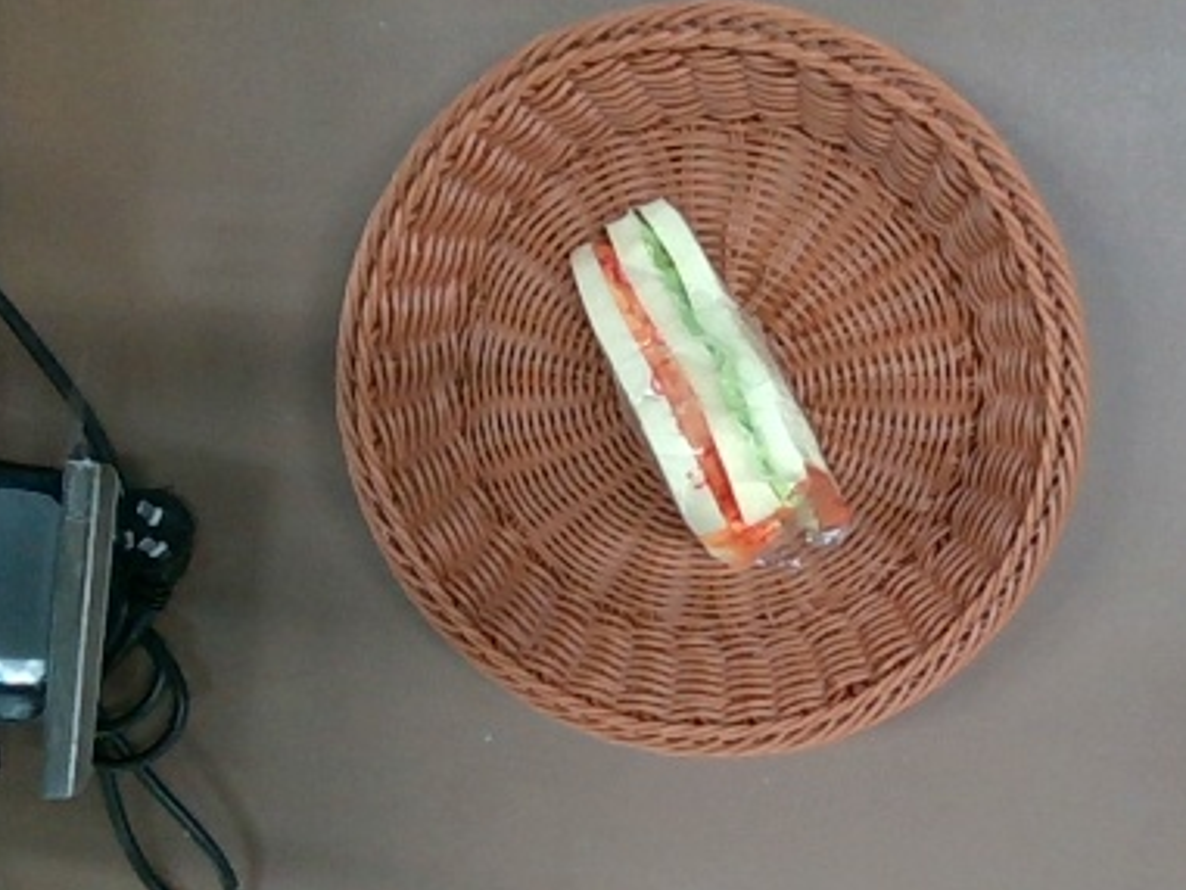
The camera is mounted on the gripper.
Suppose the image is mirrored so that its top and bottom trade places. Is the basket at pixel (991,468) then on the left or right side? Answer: right
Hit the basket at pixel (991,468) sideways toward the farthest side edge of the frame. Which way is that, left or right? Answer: left
